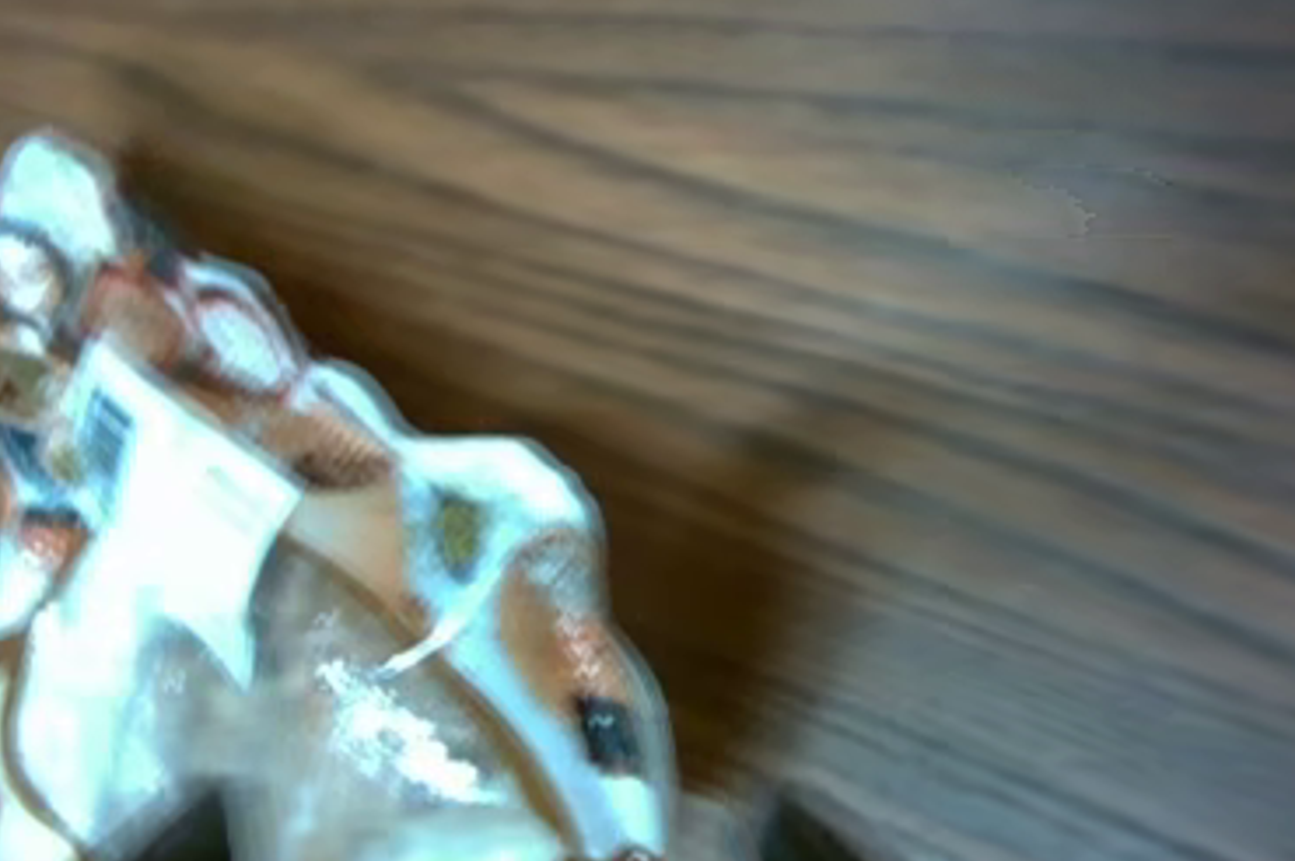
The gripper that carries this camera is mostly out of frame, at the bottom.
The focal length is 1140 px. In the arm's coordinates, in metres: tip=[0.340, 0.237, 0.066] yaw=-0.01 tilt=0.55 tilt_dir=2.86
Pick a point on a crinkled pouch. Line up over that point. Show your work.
Crinkled pouch: at (295, 617)
Where the gripper would land: (773, 546)
Offset right in the picture: about -0.058 m
Offset up in the picture: about -0.013 m
Picture right, in the arm's axes = (cos(yaw), sin(yaw)) = (cos(-0.01), sin(-0.01)) = (1.000, -0.010)
Picture up, in the arm's axes = (-sin(yaw), cos(yaw)) = (0.010, 1.000)
Move = offset right * picture right + offset up * picture up = -0.058 * (1.000, -0.010) + (-0.013) * (0.010, 1.000) = (-0.058, -0.012) m
Goal = tip + move = (0.340, 0.237) + (-0.058, -0.012) = (0.282, 0.225) m
Distance to move = sqrt((-0.058)^2 + (-0.012)^2) = 0.059 m
Already lined up (within 0.02 m)? 0.059 >= 0.02, so no
